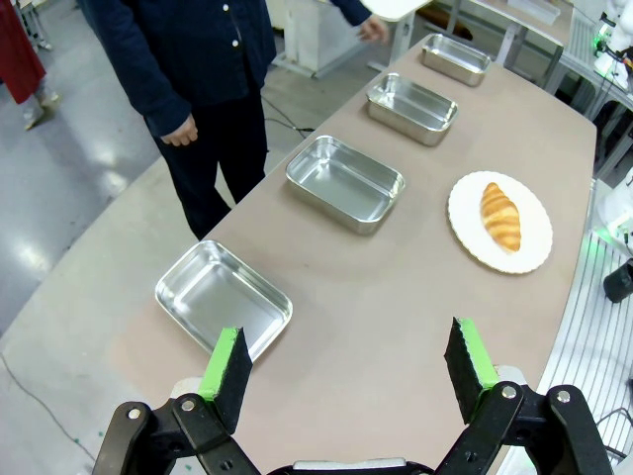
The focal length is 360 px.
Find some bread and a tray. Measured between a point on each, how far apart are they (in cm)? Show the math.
Bread: pixel (499, 213), depth ≈ 59.0 cm
Tray: pixel (212, 292), depth ≈ 52.8 cm
Gap across the image ≈ 50.7 cm
Depth gap = 59.0 − 52.8 = 6.2 cm
Total distance = √(gap across the image² + depth gap²) = √(50.7² + 6.2²) = 51.1 cm
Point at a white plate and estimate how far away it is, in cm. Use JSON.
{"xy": [465, 200], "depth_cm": 62.8}
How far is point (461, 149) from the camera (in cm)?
70.8
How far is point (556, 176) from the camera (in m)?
0.688
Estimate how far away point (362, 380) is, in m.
0.483
